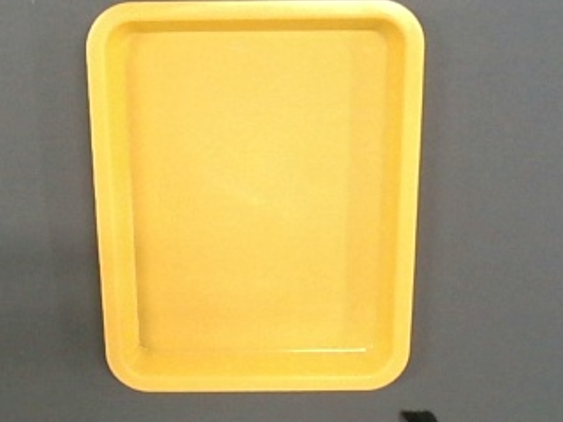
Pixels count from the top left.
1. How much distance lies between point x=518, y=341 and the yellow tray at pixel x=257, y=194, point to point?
Around 10.8 inches
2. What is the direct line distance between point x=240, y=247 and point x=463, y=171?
Around 8.0 inches
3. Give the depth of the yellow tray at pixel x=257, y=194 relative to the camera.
Around 23.1 inches
